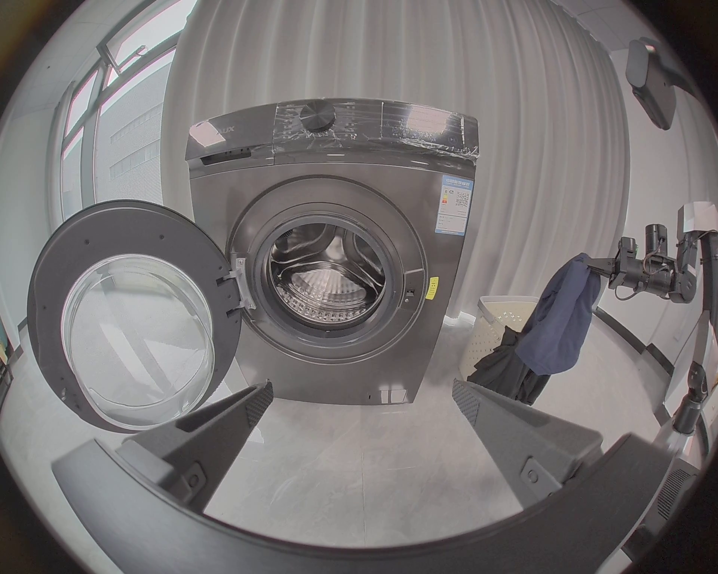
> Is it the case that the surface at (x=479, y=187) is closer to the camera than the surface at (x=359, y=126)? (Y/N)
N
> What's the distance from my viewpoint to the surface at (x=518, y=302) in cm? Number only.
69.7
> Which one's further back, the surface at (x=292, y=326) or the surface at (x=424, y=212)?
surface at (x=292, y=326)
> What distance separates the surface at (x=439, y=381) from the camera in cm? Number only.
74.8
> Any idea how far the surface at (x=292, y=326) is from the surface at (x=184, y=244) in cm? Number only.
32.0
